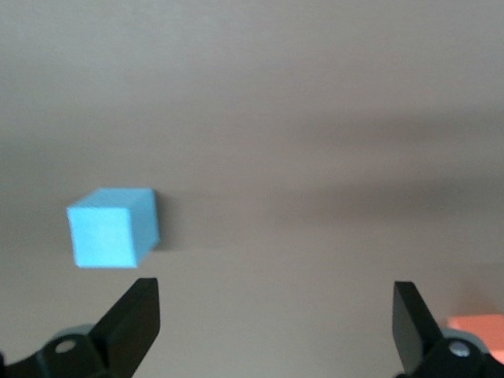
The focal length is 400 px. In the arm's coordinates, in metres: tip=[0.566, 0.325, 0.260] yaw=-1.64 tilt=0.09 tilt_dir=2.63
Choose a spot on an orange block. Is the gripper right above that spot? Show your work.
Orange block: pixel (499, 333)
Where the gripper would land: (302, 152)
Gap right in the image ~ 0.213 m
Gap up in the image ~ -0.198 m
Image right, in the arm's axes = (cos(yaw), sin(yaw)) = (cos(-1.64), sin(-1.64)) = (-0.069, -0.998)
Image up, in the arm's axes = (-sin(yaw), cos(yaw)) = (0.998, -0.069)
Move = gap right * image right + gap up * image up = 0.213 * (-0.069, -0.998) + (-0.198) * (0.998, -0.069) = (-0.212, -0.199) m
New position = tip + move = (0.566, 0.325) + (-0.212, -0.199) = (0.354, 0.126) m
Length of the move = sqrt((-0.212)**2 + (-0.199)**2) = 0.291 m
Lined up (within 0.02 m)? 0.291 >= 0.02, so no
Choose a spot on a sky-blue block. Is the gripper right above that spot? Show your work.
Sky-blue block: pixel (113, 225)
Where the gripper would land: (302, 152)
Gap right in the image ~ -0.179 m
Gap up in the image ~ -0.059 m
Image right, in the arm's axes = (cos(yaw), sin(yaw)) = (cos(-1.64), sin(-1.64)) = (-0.069, -0.998)
Image up, in the arm's axes = (-sin(yaw), cos(yaw)) = (0.998, -0.069)
Move = gap right * image right + gap up * image up = -0.179 * (-0.069, -0.998) + (-0.059) * (0.998, -0.069) = (-0.047, 0.183) m
New position = tip + move = (0.566, 0.325) + (-0.047, 0.183) = (0.519, 0.508) m
Length of the move = sqrt((-0.047)**2 + 0.183**2) = 0.189 m
Lined up (within 0.02 m)? 0.189 >= 0.02, so no
